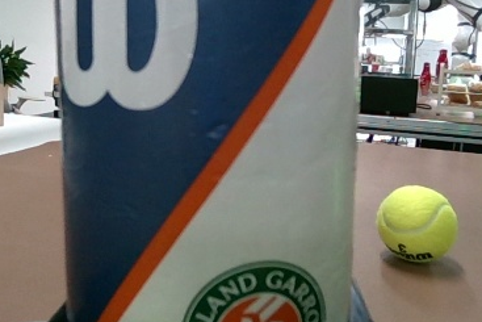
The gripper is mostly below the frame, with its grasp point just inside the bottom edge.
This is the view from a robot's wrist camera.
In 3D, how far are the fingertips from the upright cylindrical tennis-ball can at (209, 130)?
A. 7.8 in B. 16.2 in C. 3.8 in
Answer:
C
